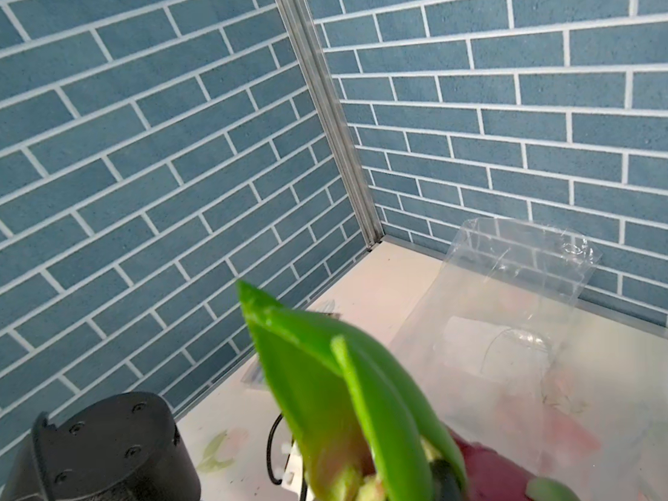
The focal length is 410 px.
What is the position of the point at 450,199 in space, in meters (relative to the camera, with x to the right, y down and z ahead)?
(0.195, -0.077, 0.648)

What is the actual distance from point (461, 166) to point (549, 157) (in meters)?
0.143

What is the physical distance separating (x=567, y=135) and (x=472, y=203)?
7.83 inches

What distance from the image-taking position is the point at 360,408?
8.2 cm

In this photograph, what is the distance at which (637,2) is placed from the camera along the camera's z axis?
31.0 centimetres

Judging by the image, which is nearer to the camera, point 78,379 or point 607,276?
point 607,276

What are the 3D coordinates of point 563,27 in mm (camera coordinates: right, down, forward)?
(229, -208, 368)

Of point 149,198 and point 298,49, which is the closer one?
point 149,198

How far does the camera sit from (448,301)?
2.065 ft

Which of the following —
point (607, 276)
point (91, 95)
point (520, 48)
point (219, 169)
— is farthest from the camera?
point (219, 169)

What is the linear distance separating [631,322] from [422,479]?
1.796 feet

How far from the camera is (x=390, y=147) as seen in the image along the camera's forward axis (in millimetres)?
692

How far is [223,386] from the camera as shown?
670 millimetres

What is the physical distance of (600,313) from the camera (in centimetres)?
50.4

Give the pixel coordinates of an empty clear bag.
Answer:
[516,271]

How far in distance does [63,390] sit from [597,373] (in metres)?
0.694

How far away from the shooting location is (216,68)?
0.629m

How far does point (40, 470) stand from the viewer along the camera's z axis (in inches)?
8.63
